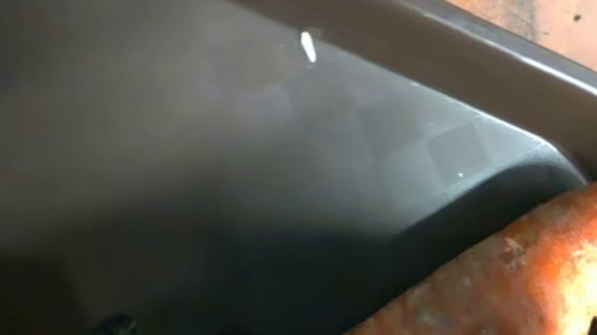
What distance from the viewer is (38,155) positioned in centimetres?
12.1

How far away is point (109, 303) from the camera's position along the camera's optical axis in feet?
0.399

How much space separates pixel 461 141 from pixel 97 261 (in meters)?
0.083

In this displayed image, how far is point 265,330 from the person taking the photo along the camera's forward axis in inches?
4.85

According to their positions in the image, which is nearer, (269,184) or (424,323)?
(424,323)

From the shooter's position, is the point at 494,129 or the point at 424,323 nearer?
the point at 424,323

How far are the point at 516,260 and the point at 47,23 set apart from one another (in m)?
0.106

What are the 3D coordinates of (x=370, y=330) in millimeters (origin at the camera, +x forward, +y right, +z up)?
(107, 14, -31)

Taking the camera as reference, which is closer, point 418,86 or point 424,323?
point 424,323

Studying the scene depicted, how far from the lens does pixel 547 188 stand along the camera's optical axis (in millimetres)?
127

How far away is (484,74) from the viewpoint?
119 millimetres

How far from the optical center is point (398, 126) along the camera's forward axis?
125 millimetres

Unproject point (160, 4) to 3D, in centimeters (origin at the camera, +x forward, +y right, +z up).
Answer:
(12.2, -2.9, 3.5)

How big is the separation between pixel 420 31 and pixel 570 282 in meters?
0.058

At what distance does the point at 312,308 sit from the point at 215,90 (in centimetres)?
5.2

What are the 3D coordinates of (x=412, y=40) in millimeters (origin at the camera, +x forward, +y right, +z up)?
(118, 25, 27)

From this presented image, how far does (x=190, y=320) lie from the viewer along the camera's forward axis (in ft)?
0.401

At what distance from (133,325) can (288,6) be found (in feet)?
0.231

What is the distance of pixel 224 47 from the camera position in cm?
12.3

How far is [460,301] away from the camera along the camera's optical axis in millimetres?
102
